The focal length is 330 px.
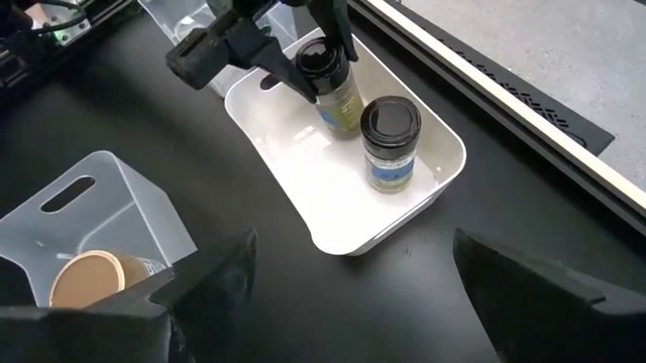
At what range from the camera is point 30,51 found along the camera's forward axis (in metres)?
0.466

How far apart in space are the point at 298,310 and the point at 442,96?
27.3 cm

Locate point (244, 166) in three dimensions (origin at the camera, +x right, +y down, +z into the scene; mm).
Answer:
(-94, -19, 378)

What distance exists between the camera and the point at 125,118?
17.29 inches

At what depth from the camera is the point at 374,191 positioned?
1.084 ft

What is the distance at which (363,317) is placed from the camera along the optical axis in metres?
0.298

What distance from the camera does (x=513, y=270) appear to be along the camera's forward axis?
0.077 metres

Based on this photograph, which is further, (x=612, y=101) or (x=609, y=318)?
(x=612, y=101)

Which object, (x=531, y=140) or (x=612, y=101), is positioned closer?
(x=531, y=140)

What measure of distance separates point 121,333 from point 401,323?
0.928 ft

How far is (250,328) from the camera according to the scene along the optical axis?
31.3 cm

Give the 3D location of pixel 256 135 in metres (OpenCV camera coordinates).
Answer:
(-0.073, -0.050, 0.343)

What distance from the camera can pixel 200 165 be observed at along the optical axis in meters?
0.390

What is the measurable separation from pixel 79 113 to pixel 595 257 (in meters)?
0.631

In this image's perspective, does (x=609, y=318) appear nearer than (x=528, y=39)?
Yes

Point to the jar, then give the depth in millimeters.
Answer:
(336, 93), 282 millimeters

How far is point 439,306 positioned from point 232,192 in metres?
0.242

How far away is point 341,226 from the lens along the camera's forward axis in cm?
32.4
